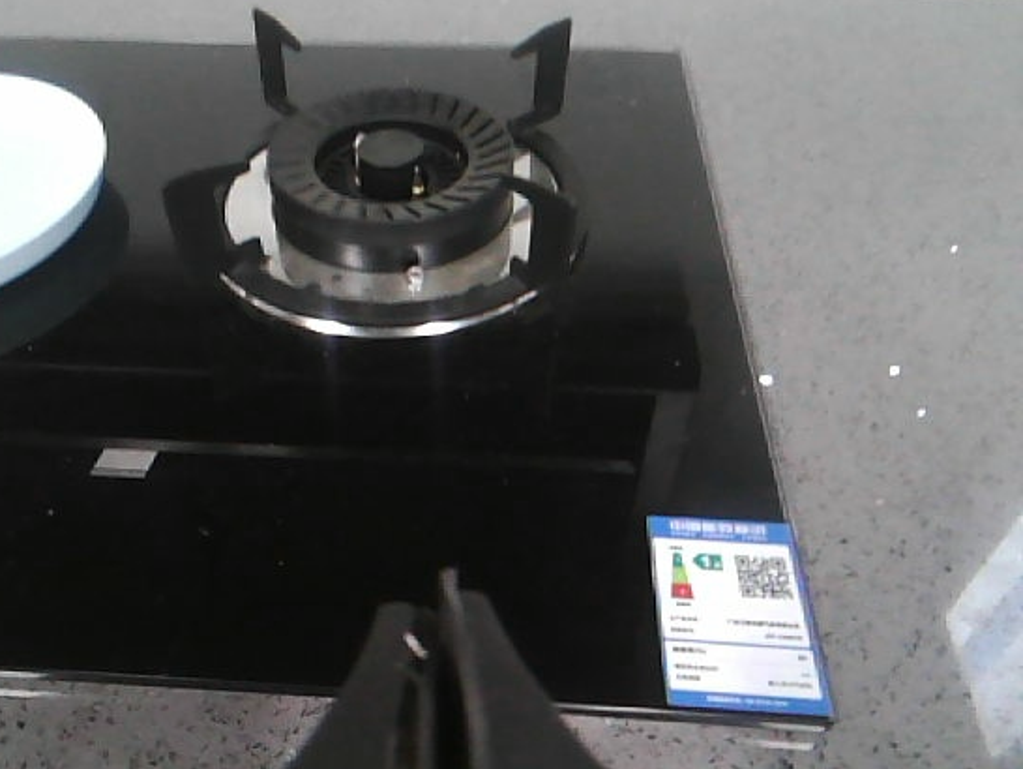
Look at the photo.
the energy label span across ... 1.8 inches
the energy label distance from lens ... 11.1 inches
